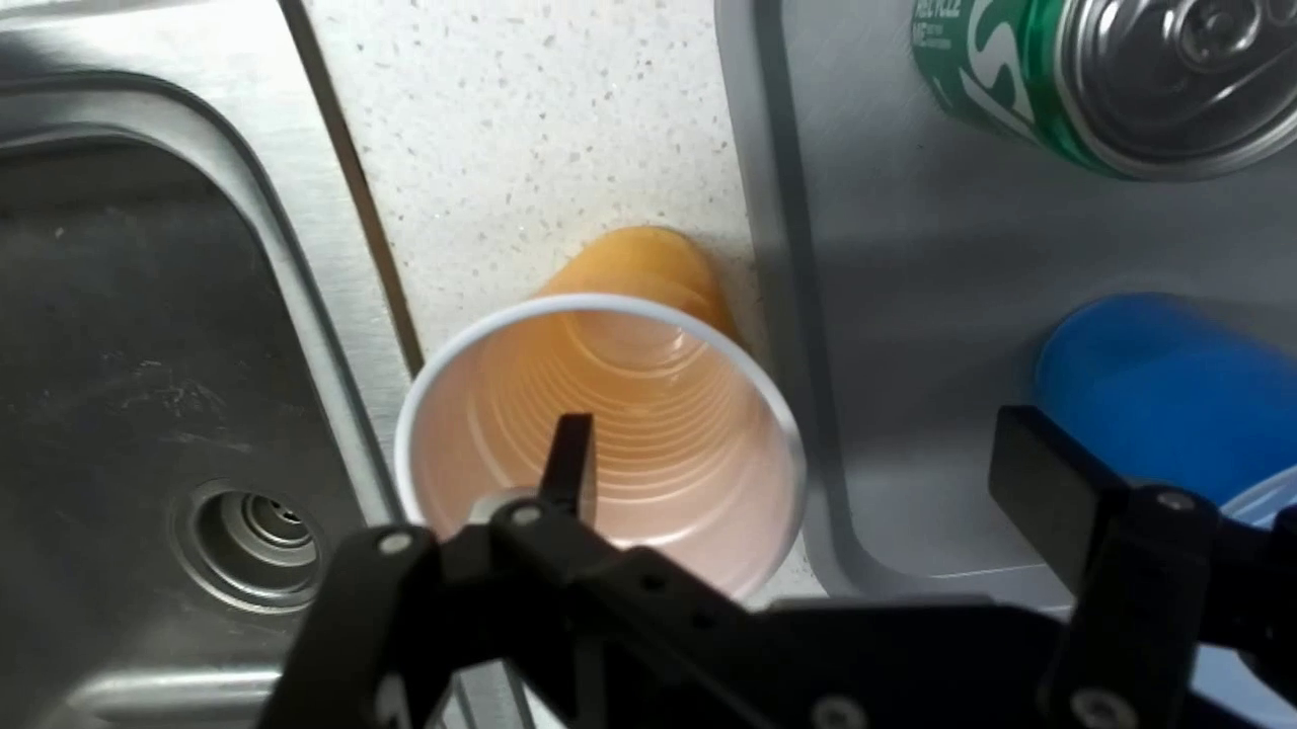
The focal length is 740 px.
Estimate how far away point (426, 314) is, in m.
0.282
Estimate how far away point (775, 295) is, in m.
0.251
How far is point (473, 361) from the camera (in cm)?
18.0
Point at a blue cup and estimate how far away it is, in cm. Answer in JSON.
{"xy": [1165, 374], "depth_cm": 20.3}
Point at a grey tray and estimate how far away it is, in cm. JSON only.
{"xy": [892, 233], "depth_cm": 25.3}
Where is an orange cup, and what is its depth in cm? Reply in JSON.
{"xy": [670, 426], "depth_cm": 24.8}
